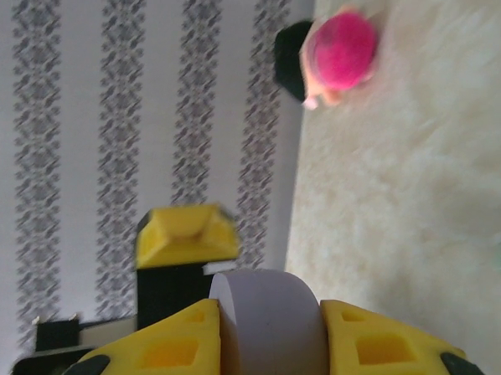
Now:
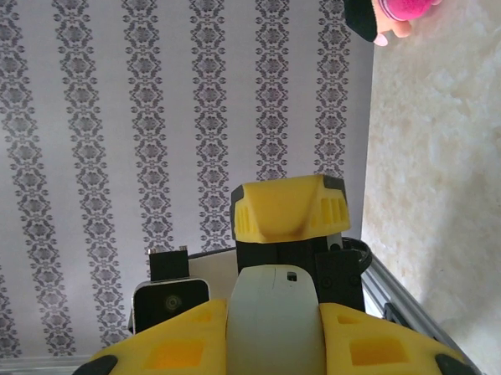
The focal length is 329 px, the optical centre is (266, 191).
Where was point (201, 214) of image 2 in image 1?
[98, 271]
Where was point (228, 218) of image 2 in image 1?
[132, 274]
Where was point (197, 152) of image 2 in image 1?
[98, 199]
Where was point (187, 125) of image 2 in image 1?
[88, 167]
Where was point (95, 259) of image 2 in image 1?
out of view
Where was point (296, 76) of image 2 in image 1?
[222, 124]
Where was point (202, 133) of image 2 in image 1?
[106, 177]
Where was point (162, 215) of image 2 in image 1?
[47, 270]
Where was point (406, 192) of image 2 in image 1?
[329, 268]
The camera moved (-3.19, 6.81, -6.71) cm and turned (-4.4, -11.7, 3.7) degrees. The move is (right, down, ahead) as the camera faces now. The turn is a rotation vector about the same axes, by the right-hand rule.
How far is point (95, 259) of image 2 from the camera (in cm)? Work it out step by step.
In image 1: out of view, so can't triangulate
Estimated depth: about 79.5 cm
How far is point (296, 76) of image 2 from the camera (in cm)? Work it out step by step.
In image 1: (222, 124)
Lens distortion: small
Without the rotation = (222, 124) rotated by (4.4, 11.7, -3.7) degrees = (284, 99)
Disparity in y = 99 - 76 = 23 px
Pixels from centre = 99 - 191 = -92 px
Depth = (focal length * move down - pixels from centre * move ahead) / disparity = (329 * 6.81 - (-92) * (-6.71)) / 23 = (2240.49 - 617.32) / 23 = 1623.17 / 23 = 70.6 cm
